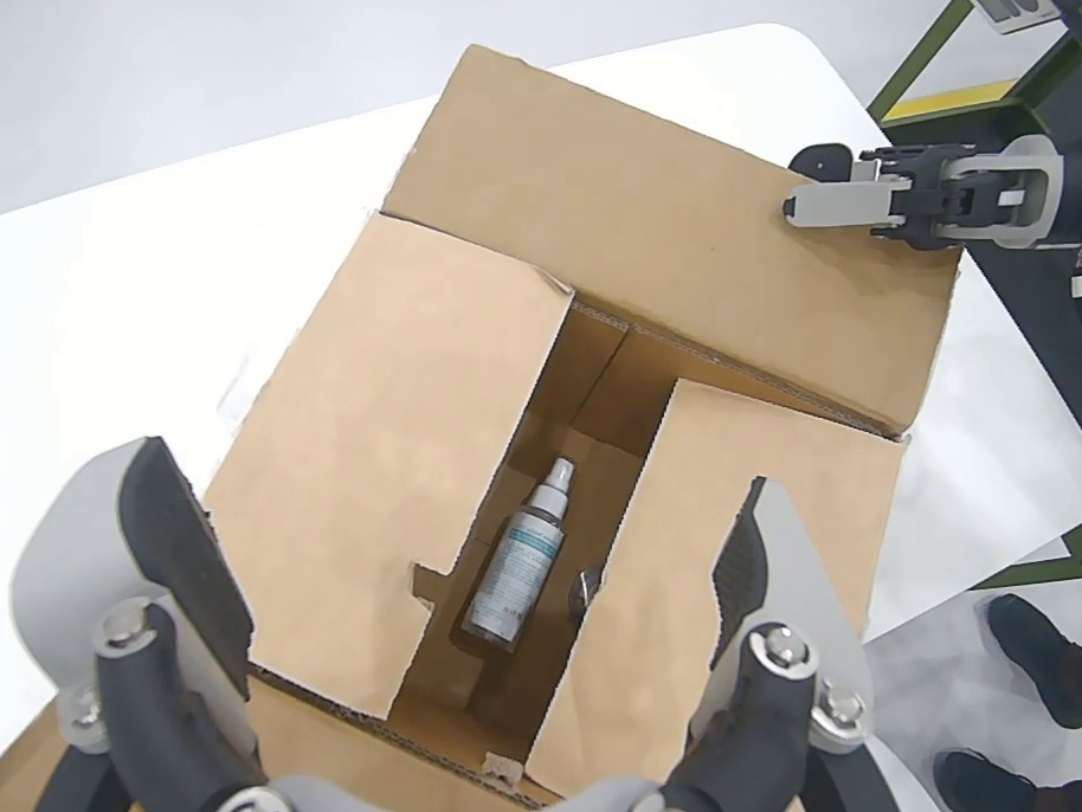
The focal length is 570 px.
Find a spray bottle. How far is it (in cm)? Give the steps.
Pixel: (517, 560)
Endpoints: (485, 640), (569, 461)
Span in pixels = √((569 - 485)² + (640 - 461)²) = 198 px
Real span ≈ 13.5 cm
Distance = focal length · real span / span in pixels = 570 · 13.5 / 198 = 38.9 cm
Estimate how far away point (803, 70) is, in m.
0.58
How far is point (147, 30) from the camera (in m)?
1.35
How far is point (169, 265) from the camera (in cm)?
47.0
